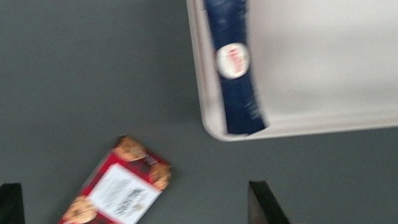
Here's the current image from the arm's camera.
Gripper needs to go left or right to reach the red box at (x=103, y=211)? Easy: left.
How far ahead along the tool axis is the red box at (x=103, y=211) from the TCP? The red box at (x=103, y=211) is 313 mm ahead.
